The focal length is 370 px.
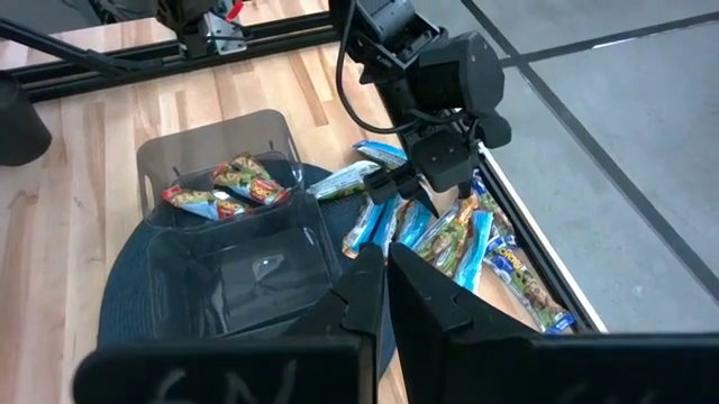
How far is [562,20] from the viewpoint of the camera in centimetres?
220.1

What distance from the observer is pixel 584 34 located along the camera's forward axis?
7.028 ft

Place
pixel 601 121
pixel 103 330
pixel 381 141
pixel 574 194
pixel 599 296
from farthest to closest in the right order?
pixel 601 121, pixel 574 194, pixel 599 296, pixel 381 141, pixel 103 330

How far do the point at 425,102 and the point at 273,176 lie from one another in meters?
0.251

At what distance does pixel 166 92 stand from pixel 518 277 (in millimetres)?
632

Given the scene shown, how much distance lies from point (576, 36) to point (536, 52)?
32.1 centimetres

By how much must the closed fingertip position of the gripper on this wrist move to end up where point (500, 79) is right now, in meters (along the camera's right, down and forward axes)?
(0.132, -0.139, 0.256)

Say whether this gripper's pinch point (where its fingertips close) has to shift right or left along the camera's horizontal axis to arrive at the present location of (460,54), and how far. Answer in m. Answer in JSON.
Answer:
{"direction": "right", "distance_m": 0.083}

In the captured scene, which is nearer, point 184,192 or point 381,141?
point 184,192

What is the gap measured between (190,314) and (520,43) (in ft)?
7.358

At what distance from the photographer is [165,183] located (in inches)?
20.21

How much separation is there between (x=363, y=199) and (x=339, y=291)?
0.452 metres

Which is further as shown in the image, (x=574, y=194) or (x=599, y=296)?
(x=574, y=194)

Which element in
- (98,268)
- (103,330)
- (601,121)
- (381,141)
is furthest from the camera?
(601,121)

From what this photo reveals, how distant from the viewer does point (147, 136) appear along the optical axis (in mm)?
586

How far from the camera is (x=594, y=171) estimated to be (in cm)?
162.4

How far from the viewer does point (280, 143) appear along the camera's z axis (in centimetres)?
55.0

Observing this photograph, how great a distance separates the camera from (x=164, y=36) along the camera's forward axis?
70.4cm

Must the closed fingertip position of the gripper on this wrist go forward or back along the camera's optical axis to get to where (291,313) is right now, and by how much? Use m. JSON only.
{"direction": "forward", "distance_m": 0.336}

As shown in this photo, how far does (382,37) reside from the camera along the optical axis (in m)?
0.362

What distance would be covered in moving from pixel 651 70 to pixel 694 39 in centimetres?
45.6

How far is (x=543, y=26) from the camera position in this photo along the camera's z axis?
216.8 centimetres

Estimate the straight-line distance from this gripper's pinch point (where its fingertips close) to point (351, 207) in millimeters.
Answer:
414

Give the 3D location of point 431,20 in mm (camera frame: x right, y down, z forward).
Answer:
(439, -1057, 2152)

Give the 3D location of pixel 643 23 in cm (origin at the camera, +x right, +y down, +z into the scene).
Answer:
(174.7, -108.2, 221.8)

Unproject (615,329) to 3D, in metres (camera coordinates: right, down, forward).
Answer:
(0.899, 0.452, 1.266)

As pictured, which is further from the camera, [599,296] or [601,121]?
[601,121]
